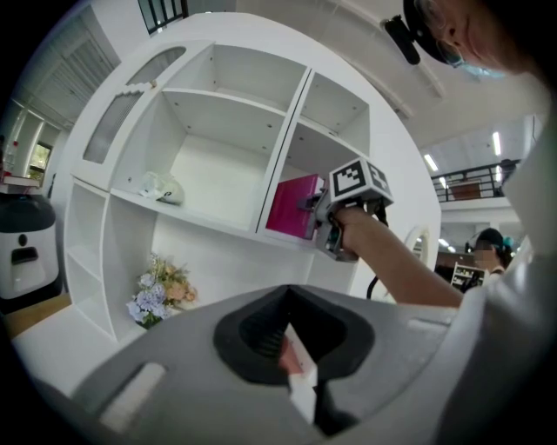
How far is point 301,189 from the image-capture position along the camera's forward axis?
333mm

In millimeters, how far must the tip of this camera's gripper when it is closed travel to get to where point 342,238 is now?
136

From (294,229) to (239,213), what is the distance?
261 mm

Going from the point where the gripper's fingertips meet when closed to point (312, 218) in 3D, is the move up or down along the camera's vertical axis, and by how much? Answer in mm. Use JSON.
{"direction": "up", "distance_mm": 60}

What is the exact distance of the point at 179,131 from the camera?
372 mm

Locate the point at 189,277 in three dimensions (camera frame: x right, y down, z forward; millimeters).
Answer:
(-374, 229, 444)

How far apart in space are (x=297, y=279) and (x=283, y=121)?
586 mm

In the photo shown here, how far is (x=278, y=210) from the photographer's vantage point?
0.390m

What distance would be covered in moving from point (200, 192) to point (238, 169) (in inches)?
6.88

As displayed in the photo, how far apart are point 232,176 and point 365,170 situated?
0.453 meters

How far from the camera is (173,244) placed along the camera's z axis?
0.430 metres

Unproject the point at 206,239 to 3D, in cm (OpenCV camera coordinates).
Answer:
(-28.8, 7.0, 46.3)

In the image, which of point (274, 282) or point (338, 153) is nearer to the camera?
point (338, 153)

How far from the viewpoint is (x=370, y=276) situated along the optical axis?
668mm

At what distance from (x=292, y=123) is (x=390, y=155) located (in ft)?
2.870

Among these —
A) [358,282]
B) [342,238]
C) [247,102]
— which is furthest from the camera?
[358,282]

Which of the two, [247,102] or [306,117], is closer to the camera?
[247,102]

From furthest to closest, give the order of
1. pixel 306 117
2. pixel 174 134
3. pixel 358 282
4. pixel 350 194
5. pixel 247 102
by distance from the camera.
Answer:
pixel 358 282
pixel 306 117
pixel 174 134
pixel 247 102
pixel 350 194

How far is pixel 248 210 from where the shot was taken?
1.629 feet

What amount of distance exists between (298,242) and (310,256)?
0.970 feet

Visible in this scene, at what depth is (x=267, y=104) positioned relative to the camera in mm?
494

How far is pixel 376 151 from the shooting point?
0.672 metres

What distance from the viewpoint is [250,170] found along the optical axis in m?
0.495

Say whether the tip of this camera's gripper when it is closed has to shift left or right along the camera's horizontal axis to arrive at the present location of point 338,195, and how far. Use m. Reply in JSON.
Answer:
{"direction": "right", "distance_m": 0.079}

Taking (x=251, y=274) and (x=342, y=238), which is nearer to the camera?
(x=342, y=238)

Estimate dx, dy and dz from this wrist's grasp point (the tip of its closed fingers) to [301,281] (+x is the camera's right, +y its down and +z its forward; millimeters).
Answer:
(81, 215, 442)

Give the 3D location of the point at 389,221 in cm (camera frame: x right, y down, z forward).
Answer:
(69.2, -0.1, 70.5)
